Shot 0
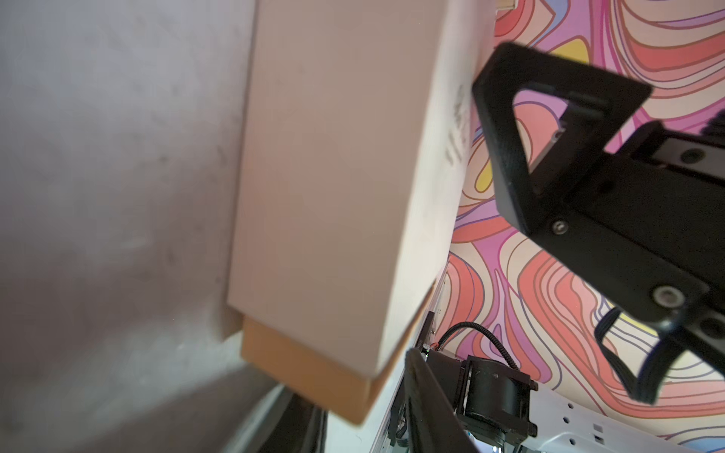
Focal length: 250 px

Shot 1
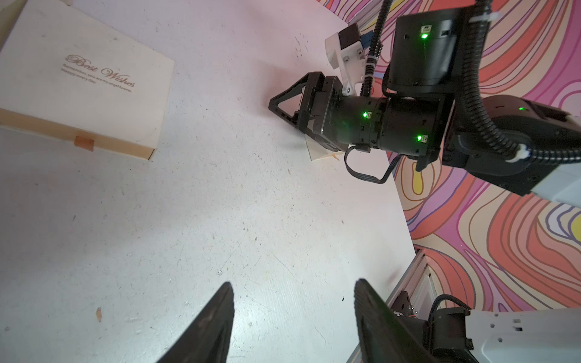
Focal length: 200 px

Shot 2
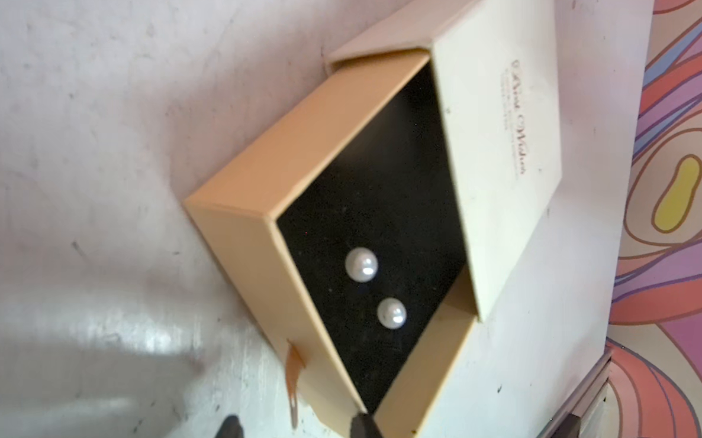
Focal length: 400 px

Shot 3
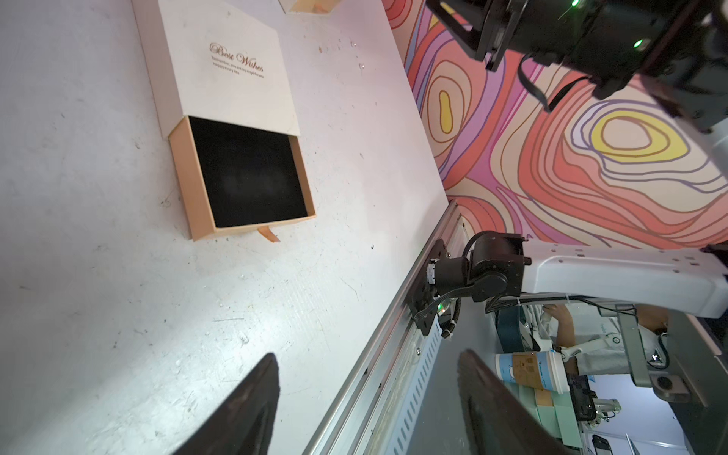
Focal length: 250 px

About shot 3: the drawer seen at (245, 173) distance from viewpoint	7.2 inches
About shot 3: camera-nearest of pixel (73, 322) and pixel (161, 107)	Pixel (73, 322)
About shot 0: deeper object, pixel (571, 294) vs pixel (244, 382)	Pixel (571, 294)
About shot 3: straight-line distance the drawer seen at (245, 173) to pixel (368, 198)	7.5 inches
